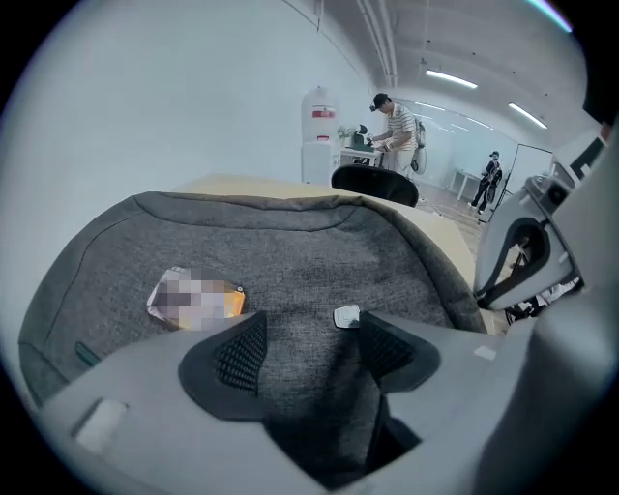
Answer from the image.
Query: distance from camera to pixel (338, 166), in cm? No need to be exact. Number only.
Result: 134
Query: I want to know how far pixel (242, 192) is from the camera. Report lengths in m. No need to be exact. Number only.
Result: 0.39
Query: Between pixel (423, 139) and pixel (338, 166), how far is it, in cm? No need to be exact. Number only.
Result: 148
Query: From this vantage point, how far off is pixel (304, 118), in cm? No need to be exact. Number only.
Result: 103
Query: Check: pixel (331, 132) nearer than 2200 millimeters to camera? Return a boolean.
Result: true
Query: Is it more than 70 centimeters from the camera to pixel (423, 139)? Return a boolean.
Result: true
